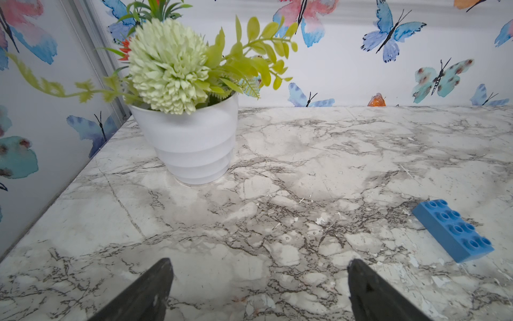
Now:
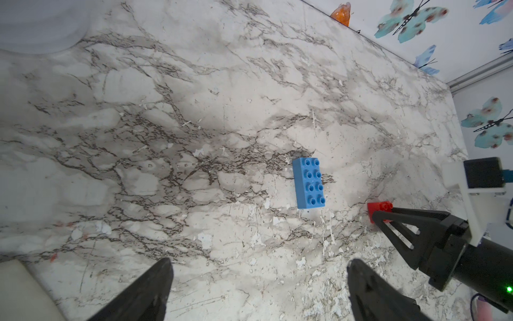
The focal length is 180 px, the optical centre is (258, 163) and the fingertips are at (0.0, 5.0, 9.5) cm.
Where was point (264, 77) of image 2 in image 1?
[343, 154]
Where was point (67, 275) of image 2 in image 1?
out of view
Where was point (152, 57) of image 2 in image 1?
[266, 166]
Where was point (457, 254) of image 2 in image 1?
out of view
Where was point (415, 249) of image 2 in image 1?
out of view
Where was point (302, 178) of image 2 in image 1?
[438, 222]
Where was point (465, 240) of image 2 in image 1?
out of view
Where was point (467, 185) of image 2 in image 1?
out of view
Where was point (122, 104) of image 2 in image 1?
[256, 197]
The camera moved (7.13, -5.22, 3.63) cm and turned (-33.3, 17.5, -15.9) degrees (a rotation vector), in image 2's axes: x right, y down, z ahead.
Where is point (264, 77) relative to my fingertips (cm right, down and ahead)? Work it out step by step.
Same point in image 1: (343, 154)
Lens distortion: small
Corrected for the turn = (343, 154) rotated by (33.3, -17.5, 15.9) degrees = (306, 61)
Disparity in x = 306 - 264 = 42 px
Pixels from centre = 306 - 258 = 48 px
Depth = (focal length × move right - pixels from centre × move ahead) / disparity = (180 × 7.13 - 48 × 3.63) / 42 = (1283.4 - 174.24) / 42 = 1109.16 / 42 = 26.4 cm
Right of the camera ≈ 0.9 cm
Down from the camera ≈ -11.9 cm
From the fingertips = (right, down, depth) - fingertips = (0.9, -11.9, 26.4) - (0.0, 5.0, 9.5) = (0.9, -16.9, 16.9) cm
If I closed now, would that point be between the fingertips? no
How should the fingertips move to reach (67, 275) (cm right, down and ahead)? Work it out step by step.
Same point in image 1: out of view, so can't triangulate
Estimated depth ≈ 14.5 cm
Right of the camera ≈ -15.5 cm
Down from the camera ≈ 8.4 cm
From the fingertips = (right, down, depth) - fingertips = (-15.5, 8.4, 14.5) - (0.0, 5.0, 9.5) = (-15.5, 3.4, 5.0) cm
If I closed now, would that point be between the fingertips? no
